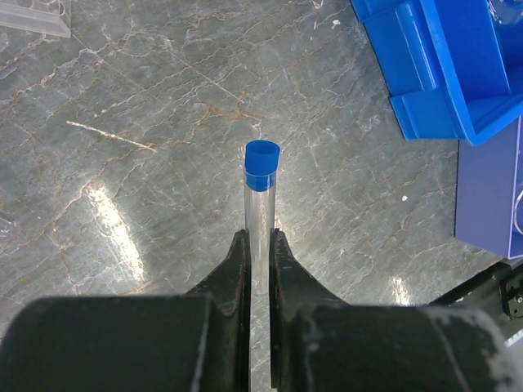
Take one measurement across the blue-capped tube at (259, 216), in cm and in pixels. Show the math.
Real size ≈ 1.2 cm
Edges: (245, 216), (274, 218)
Size in pixels = √((274 - 245)² + (218 - 216)²) = 29 px
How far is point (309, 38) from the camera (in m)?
0.30
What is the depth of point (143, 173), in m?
0.27
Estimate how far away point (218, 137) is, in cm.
28.9
